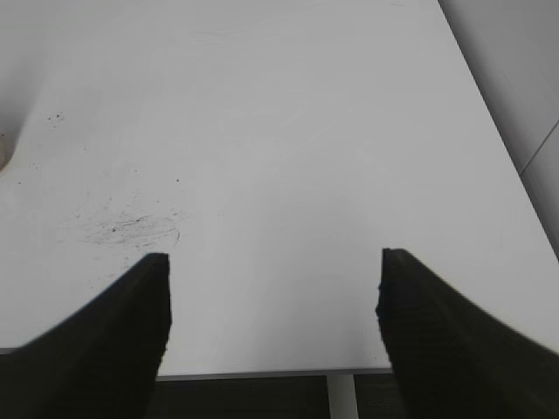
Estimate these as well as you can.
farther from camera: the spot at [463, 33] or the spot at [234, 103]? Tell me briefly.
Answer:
Farther: the spot at [463, 33]
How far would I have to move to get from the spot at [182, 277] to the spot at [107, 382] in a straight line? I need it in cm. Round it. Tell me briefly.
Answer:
Just about 31 centimetres.
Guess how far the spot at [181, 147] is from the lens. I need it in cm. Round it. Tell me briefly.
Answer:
Close to 47 centimetres.
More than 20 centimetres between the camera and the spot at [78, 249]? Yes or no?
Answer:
yes
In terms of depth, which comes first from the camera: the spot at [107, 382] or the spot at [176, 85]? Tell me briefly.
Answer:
Closer: the spot at [107, 382]
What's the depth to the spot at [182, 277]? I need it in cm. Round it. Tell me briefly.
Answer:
38 centimetres from the camera.
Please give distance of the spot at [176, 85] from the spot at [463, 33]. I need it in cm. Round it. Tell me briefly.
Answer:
Just about 41 centimetres.
